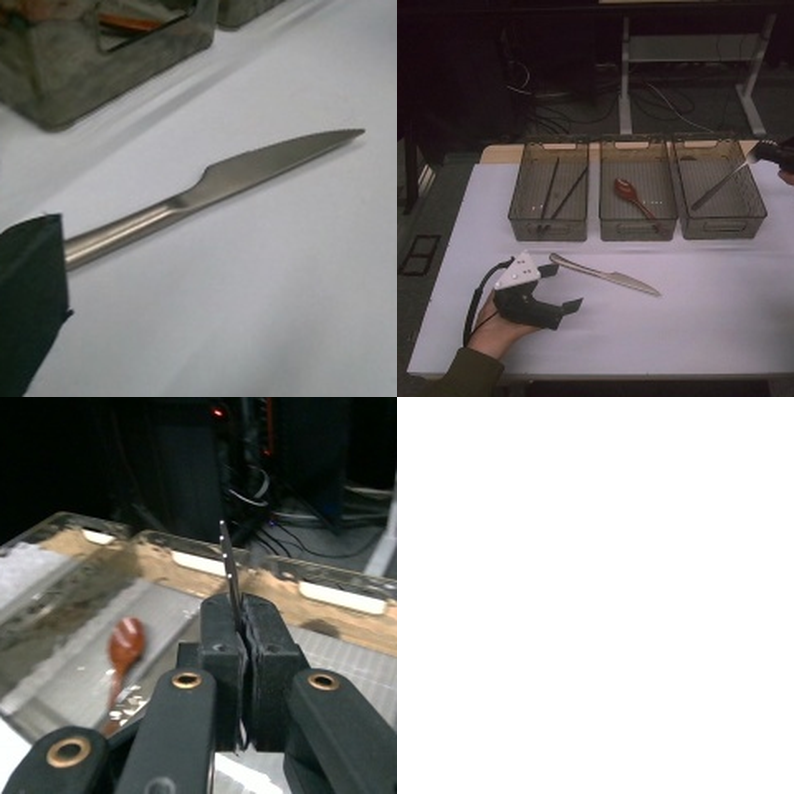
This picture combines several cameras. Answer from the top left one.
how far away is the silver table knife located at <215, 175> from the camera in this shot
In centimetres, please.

about 20.8 centimetres

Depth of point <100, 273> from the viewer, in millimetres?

about 168 millimetres

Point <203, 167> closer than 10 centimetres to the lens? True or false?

false

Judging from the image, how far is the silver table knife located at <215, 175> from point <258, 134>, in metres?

about 0.051 metres

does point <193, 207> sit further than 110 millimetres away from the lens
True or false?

true

